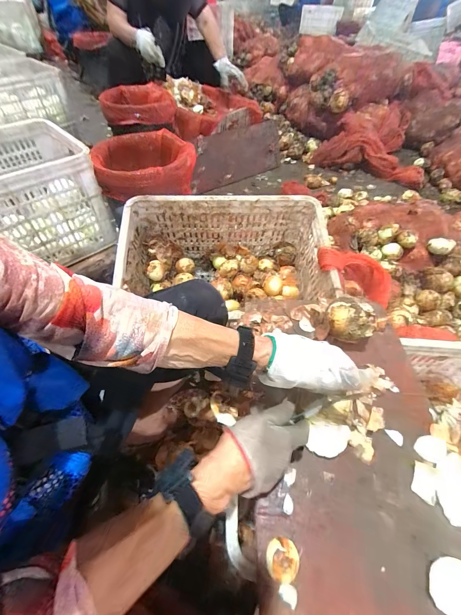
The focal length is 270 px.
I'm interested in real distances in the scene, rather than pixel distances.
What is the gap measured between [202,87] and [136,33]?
1.342 ft

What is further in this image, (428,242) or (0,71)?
(0,71)

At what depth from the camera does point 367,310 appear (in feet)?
1.527

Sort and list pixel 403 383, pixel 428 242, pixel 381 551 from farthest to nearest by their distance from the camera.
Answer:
pixel 428 242 > pixel 403 383 > pixel 381 551

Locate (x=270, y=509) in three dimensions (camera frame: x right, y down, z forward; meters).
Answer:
(0.052, 0.264, 0.348)

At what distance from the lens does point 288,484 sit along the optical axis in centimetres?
36.8

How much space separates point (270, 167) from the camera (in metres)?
1.631

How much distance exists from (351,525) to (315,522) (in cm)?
4.7

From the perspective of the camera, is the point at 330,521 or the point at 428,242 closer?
the point at 330,521

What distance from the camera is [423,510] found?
353mm

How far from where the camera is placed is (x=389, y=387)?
0.452 meters

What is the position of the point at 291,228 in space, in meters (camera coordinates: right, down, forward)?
(0.194, -0.252, 0.849)

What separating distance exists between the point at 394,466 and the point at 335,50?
212.5cm

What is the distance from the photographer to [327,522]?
0.344m

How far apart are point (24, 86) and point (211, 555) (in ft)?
5.807

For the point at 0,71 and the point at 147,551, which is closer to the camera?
the point at 147,551

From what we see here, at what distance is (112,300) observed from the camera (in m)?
0.286

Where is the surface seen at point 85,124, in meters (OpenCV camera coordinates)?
(-1.068, -1.351, 1.963)

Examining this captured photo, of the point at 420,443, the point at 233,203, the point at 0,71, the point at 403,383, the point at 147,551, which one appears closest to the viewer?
the point at 147,551

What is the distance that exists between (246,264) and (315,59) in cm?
177.9

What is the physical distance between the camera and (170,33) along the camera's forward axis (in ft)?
4.355

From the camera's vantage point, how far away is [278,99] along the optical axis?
6.324 feet

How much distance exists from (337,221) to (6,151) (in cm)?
115.3
